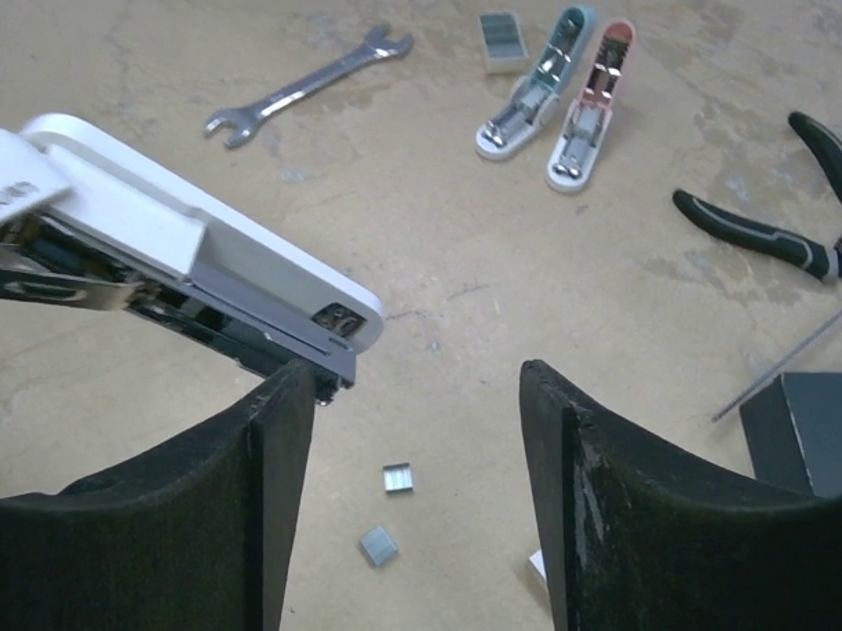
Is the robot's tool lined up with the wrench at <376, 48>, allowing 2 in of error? no
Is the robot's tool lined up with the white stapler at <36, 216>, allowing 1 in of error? no
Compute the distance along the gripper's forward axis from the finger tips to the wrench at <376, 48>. 356 mm
